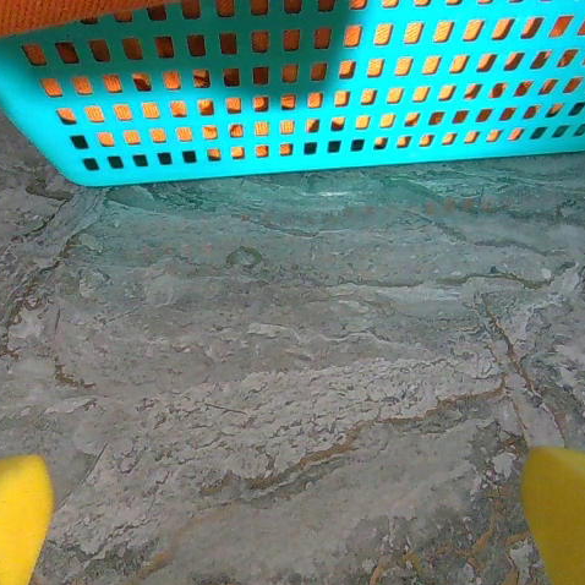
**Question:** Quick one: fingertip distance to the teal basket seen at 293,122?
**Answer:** About 146 millimetres.

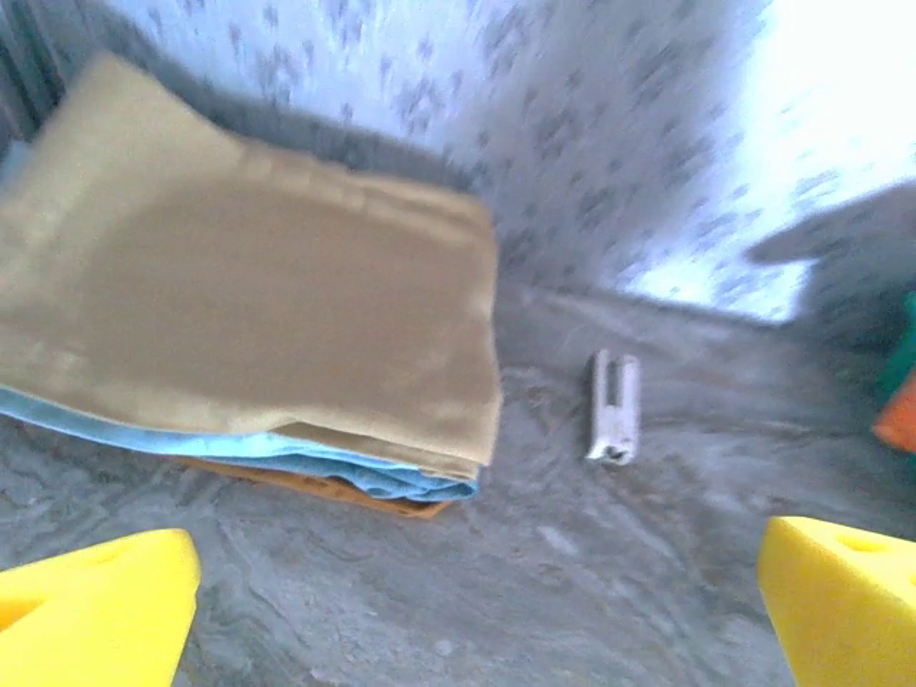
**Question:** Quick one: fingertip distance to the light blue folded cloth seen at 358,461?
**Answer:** About 273 millimetres.

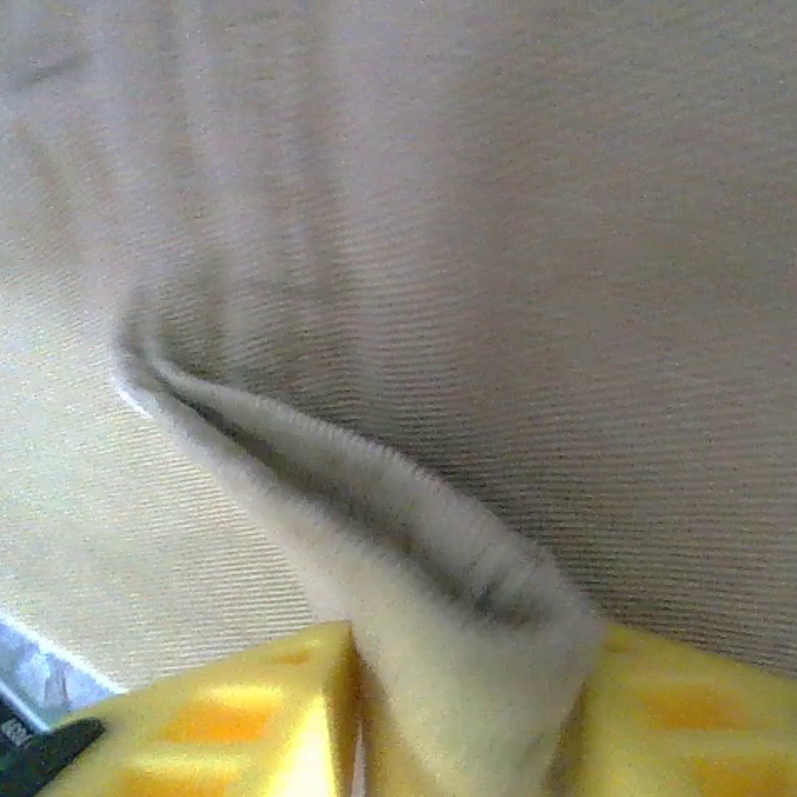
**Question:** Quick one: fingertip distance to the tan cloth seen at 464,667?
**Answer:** About 15 millimetres.

